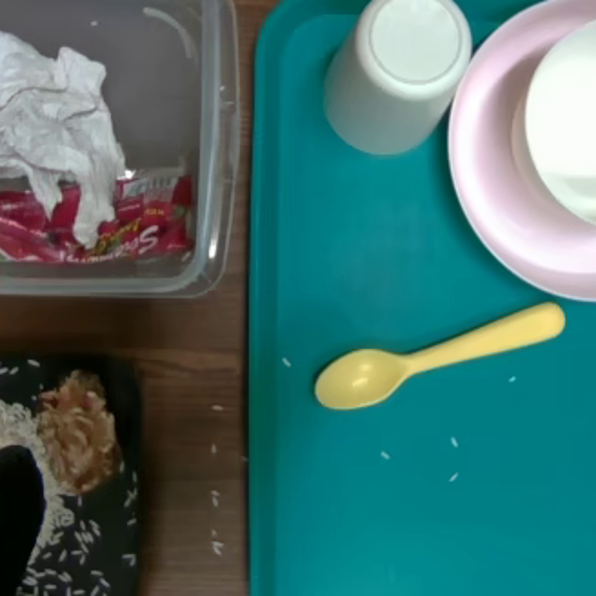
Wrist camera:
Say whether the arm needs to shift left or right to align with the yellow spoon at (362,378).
right
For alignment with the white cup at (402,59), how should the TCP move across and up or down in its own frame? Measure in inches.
right: 1.4 in, up: 1.6 in
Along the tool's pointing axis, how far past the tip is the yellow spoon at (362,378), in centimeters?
around 21.6 cm
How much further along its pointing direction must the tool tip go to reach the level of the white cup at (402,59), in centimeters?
around 22.4 cm
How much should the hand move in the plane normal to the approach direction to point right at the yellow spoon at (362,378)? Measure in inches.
right: 0.9 in, down: 5.5 in
